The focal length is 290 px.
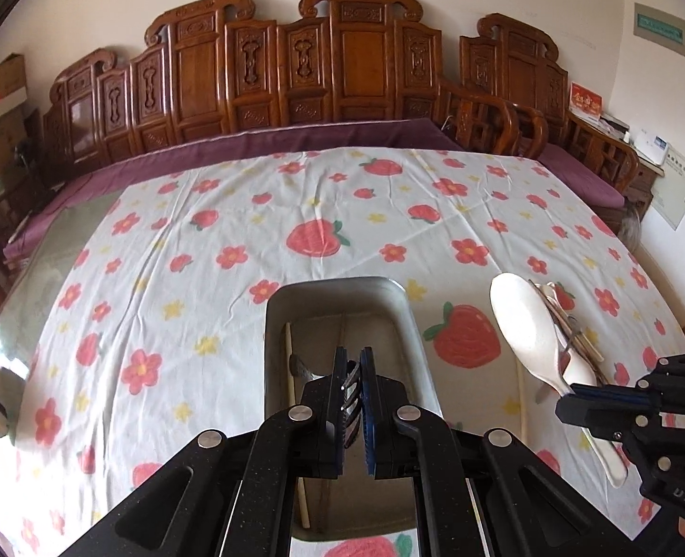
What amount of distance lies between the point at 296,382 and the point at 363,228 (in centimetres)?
23.4

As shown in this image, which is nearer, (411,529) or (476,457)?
(476,457)

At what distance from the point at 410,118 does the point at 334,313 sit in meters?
1.148

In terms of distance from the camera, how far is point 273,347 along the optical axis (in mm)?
240

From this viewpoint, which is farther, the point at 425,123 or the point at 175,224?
the point at 425,123

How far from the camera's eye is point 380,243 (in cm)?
38.1

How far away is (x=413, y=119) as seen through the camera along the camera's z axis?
3.648 ft

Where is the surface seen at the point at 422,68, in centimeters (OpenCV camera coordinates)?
(33.6, -90.8, 99.4)

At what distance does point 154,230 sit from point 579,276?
686 millimetres

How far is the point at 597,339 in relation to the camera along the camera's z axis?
0.869 ft

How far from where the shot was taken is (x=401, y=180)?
50.5cm

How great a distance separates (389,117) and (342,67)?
300mm

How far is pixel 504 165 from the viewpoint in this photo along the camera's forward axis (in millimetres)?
594

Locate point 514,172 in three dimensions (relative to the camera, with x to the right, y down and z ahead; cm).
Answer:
(40.4, -25.3, 57.4)

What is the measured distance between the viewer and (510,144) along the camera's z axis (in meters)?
0.685

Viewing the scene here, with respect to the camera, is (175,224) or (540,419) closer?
(540,419)

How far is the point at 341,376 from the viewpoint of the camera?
0.100 m

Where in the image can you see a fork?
[350, 390]
